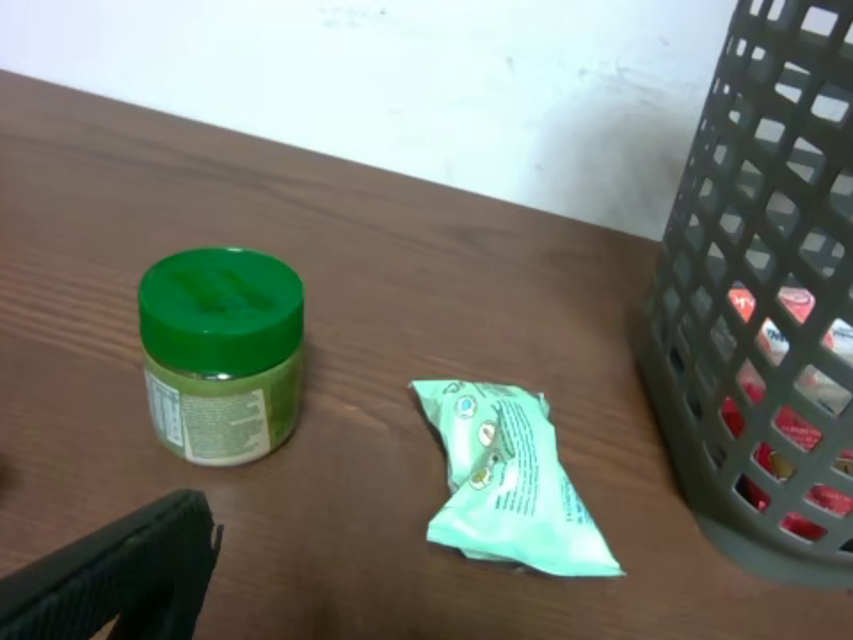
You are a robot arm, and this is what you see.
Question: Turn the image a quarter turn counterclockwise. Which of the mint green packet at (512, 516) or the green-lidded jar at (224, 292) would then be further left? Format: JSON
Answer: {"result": "the green-lidded jar"}

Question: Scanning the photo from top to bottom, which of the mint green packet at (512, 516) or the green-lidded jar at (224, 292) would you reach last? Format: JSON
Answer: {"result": "the mint green packet"}

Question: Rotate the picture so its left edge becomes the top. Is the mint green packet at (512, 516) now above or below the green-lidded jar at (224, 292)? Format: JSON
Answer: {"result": "below"}

